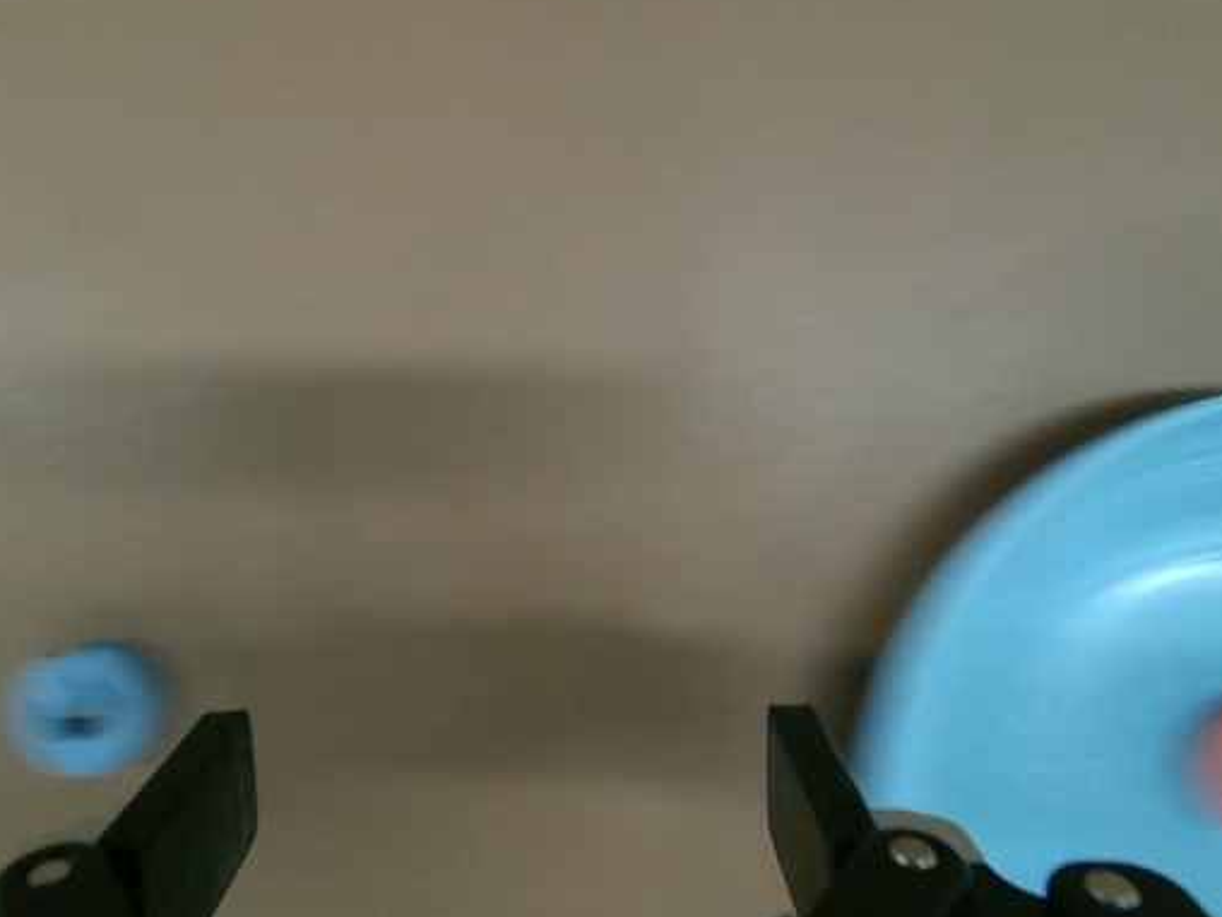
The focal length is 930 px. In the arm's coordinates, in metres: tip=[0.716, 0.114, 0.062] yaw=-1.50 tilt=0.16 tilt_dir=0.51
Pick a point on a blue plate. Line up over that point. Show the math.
Blue plate: at (1151, 586)
Spot straight below the gripper: (543, 641)
Offset right in the image ≈ 0.143 m
Offset up in the image ≈ 0.014 m
Image right, in the arm's axes = (cos(yaw), sin(yaw)) = (cos(-1.50), sin(-1.50)) = (0.071, -0.997)
Image up, in the arm's axes = (-sin(yaw), cos(yaw)) = (0.997, 0.071)
Move = offset right · image right + offset up · image up = 0.143 · (0.071, -0.997) + 0.014 · (0.997, 0.071) = (0.024, -0.142) m
Goal = tip + move = (0.716, 0.114) + (0.024, -0.142) = (0.740, -0.028) m
Length of the move = √(0.024² + (-0.142)²) = 0.144 m
Already lined up (within 0.02 m)? 0.144 ≥ 0.02, so no
